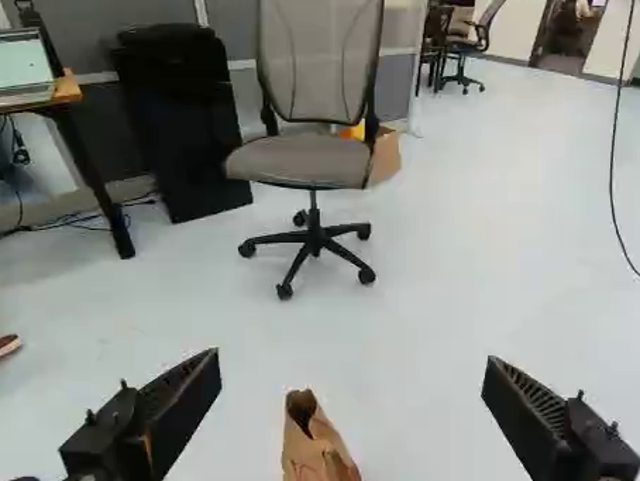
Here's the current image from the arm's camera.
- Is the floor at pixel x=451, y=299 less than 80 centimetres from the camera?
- No
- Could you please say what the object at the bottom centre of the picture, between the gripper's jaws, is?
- It is a crumpled brown paper object that looks like a paper bag.
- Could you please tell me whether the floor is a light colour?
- Yes, it is.
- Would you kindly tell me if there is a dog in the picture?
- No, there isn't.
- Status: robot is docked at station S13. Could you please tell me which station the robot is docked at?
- Station S13.
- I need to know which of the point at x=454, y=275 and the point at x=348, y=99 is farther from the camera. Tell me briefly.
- My answer is the point at x=454, y=275.
